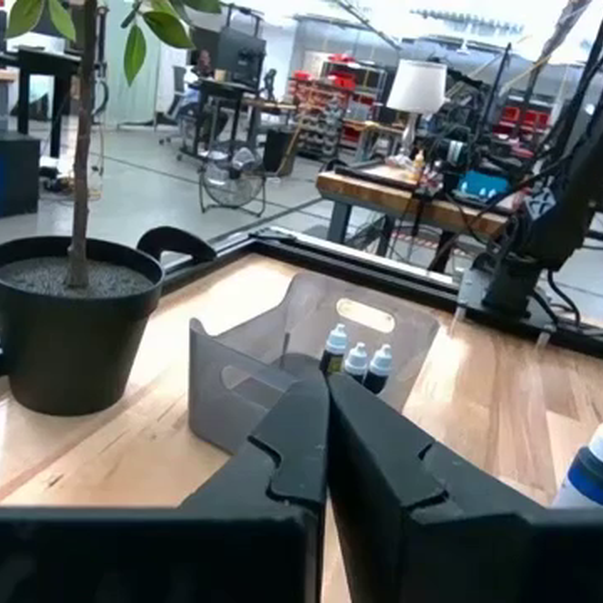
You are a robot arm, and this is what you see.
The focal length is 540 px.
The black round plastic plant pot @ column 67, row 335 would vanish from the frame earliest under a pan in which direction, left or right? right
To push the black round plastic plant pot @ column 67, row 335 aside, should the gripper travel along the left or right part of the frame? left
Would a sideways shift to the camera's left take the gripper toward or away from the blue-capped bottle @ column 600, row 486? away from
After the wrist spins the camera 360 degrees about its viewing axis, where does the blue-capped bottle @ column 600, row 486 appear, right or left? right
